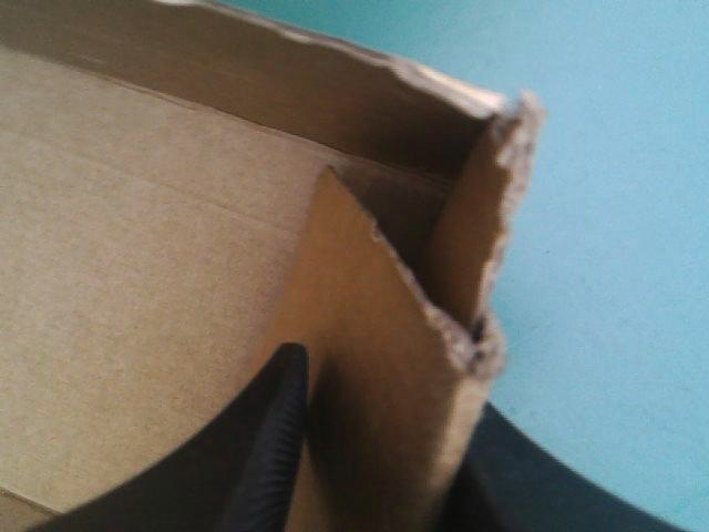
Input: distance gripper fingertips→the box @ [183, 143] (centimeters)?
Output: 12.3 cm.
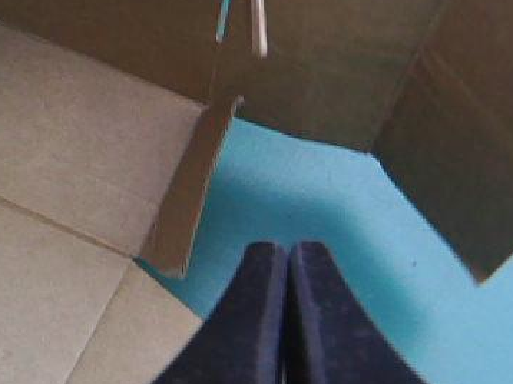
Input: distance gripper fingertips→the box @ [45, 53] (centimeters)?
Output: 38.7 cm.
